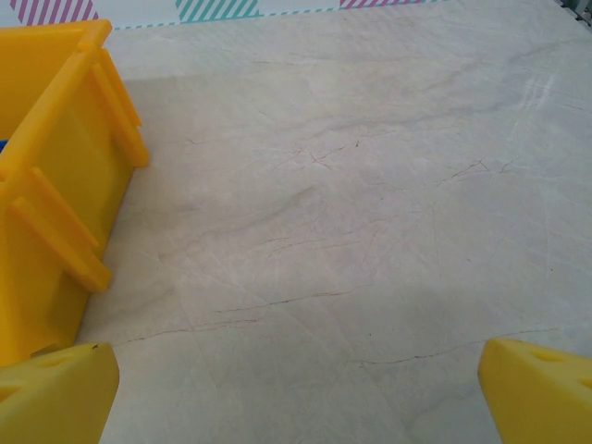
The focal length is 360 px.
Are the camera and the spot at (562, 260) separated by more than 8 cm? yes
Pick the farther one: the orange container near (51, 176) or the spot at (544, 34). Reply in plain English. Of the two, the orange container near (51, 176) and the spot at (544, 34), the farther is the spot at (544, 34).
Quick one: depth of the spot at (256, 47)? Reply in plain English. From the viewpoint of this photo, the spot at (256, 47) is 32.7 cm away.
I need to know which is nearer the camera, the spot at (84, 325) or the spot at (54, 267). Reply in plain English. The spot at (84, 325) and the spot at (54, 267) differ in depth, and the closer of them is the spot at (54, 267).
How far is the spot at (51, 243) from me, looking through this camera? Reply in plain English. From where the picture was taken, the spot at (51, 243) is about 13.7 cm away.
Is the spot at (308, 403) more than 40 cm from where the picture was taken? no
